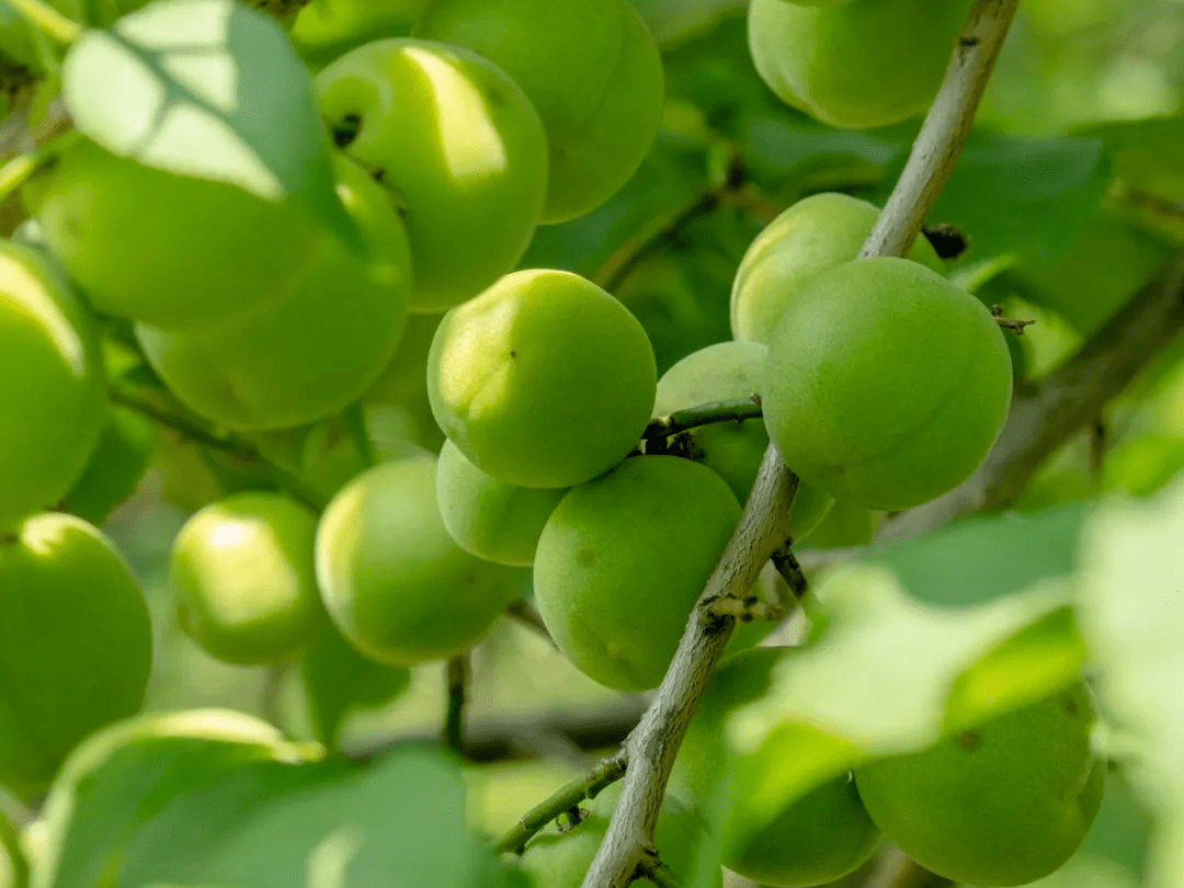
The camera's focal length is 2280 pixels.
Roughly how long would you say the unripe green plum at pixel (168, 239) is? about 1.4 inches
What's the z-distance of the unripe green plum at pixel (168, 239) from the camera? about 11.7 inches
